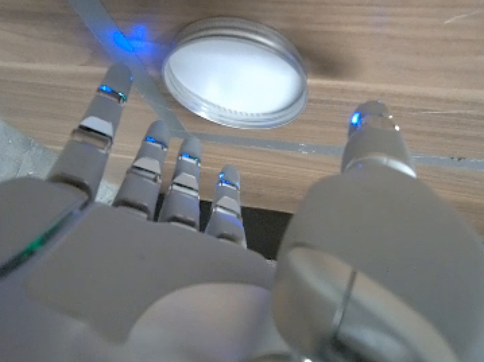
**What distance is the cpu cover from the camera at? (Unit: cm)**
cpu cover not visible

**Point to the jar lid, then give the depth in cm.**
<232, 73>, 16.9 centimetres

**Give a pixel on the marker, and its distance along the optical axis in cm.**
no marker in view

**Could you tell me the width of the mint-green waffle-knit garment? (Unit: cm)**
not in frame

